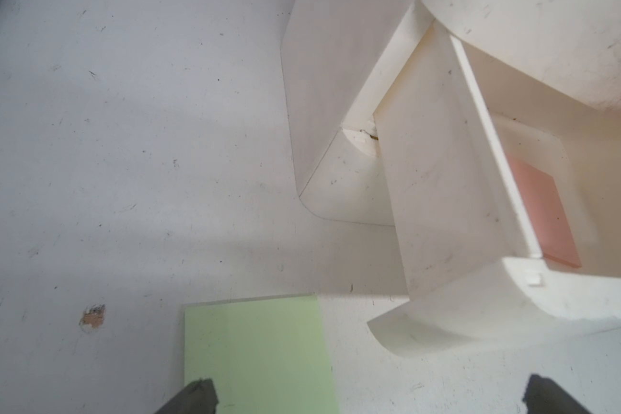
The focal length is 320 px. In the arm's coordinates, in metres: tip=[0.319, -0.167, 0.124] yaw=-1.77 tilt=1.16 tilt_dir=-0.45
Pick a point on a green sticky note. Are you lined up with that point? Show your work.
Green sticky note: pixel (258, 373)
Going straight down, the gripper lands at: (257, 412)
Gap right in the image ≈ -0.002 m
Gap up in the image ≈ 0.017 m
Image right, in the arm's axes = (cos(yaw), sin(yaw)) = (cos(-1.77), sin(-1.77)) = (-0.198, -0.980)
Image up, in the arm's axes = (-sin(yaw), cos(yaw)) = (0.980, -0.198)
Move = gap right · image right + gap up · image up = -0.002 · (-0.198, -0.980) + 0.017 · (0.980, -0.198) = (0.017, -0.001) m
Target = tip + move = (0.319, -0.167) + (0.017, -0.001) = (0.336, -0.168) m
Length of the move = √(0.017² + (-0.001)²) = 0.017 m
Lined up (within 0.02 m)? 0.017 < 0.02, so yes
